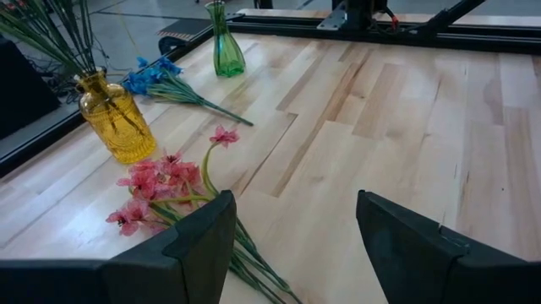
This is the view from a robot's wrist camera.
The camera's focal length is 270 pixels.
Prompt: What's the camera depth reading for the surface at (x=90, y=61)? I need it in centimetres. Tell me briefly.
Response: Around 32.2 centimetres.

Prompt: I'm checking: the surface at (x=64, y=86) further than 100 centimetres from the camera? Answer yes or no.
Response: yes

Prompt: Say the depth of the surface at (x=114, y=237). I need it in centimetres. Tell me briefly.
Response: 30.6 centimetres, roughly.

